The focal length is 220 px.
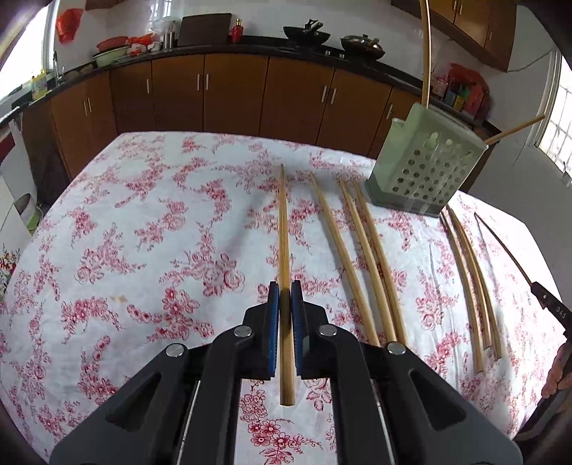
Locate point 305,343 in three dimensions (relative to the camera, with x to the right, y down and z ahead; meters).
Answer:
(0.008, 0.041, 0.075)

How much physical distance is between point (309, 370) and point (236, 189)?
0.21 m

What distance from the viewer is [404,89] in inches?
39.40

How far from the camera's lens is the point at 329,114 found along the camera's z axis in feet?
3.92

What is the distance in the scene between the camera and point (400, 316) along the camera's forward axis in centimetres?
16.2

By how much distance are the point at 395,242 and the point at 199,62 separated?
1358mm

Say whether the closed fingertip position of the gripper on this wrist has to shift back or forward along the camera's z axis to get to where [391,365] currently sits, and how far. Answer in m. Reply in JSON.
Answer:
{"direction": "back", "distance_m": 0.073}

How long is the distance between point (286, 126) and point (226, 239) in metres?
1.27

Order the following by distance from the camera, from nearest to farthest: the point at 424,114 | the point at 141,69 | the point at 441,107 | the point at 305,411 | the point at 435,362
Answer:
1. the point at 305,411
2. the point at 435,362
3. the point at 424,114
4. the point at 141,69
5. the point at 441,107

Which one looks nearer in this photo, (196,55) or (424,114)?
(424,114)

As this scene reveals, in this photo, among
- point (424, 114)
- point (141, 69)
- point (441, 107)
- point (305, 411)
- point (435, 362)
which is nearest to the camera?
point (305, 411)

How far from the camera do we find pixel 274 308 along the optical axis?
9.7 centimetres

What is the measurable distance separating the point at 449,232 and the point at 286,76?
3.892 feet

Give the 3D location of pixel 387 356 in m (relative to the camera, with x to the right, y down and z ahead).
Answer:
(0.035, 0.043, 0.062)

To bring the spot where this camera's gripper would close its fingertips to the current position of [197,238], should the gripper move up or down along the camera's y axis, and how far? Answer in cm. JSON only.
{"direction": "up", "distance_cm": 2.9}

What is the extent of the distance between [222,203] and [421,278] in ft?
0.74

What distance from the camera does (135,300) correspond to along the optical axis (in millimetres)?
137

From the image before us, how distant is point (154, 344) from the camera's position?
0.12m

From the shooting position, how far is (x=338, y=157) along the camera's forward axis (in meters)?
0.33

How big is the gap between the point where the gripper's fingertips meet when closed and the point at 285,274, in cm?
1.0

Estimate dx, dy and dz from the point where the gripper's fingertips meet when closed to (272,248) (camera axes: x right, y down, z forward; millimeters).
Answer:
(-11, -21, 65)

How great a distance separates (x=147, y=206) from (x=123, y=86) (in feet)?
5.02

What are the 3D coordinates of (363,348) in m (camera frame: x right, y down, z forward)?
(0.030, 0.044, 0.072)

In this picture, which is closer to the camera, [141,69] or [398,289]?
[398,289]

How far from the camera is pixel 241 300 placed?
0.519 feet

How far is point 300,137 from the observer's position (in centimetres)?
132.4

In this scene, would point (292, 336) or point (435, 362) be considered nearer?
point (292, 336)
